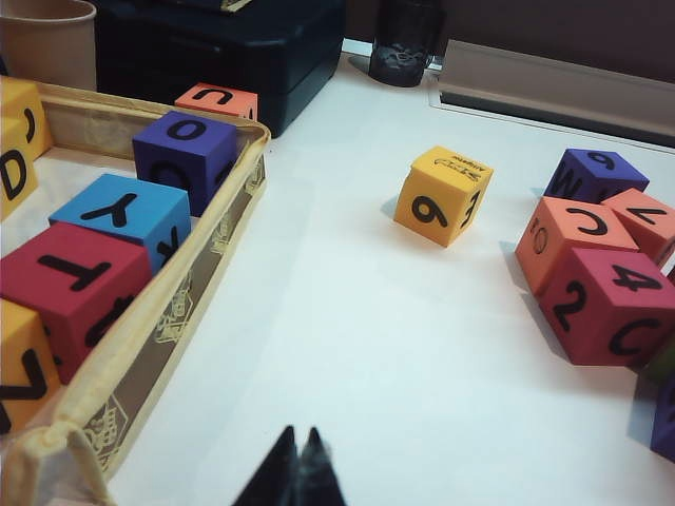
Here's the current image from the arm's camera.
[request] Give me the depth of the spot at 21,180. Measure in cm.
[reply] 31.9 centimeters
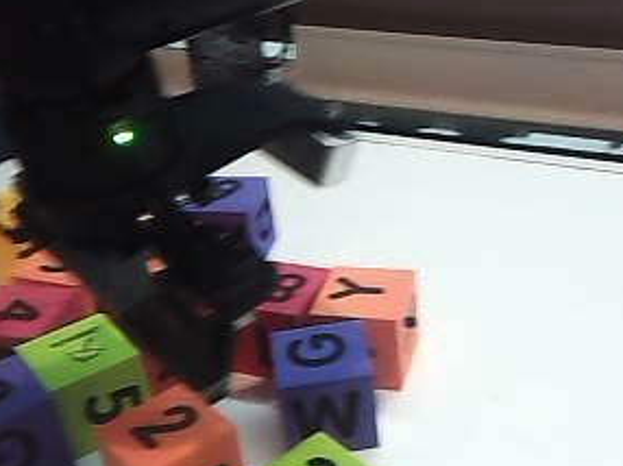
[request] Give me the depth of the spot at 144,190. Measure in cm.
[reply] 38.1 centimeters
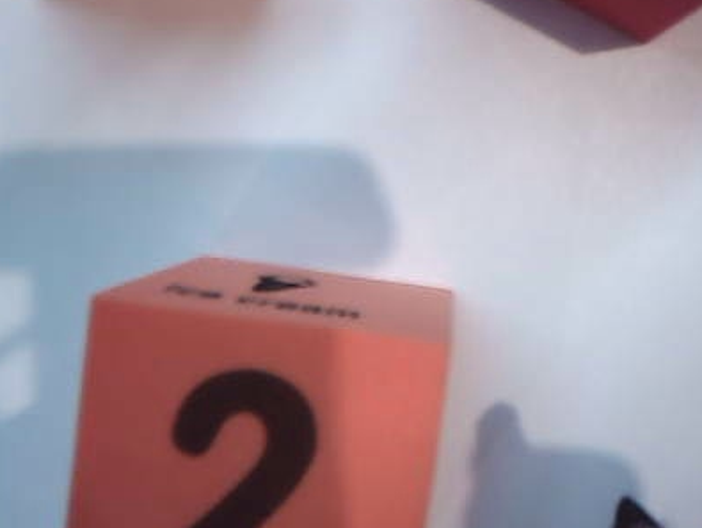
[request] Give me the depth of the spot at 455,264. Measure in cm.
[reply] 15.6 centimeters
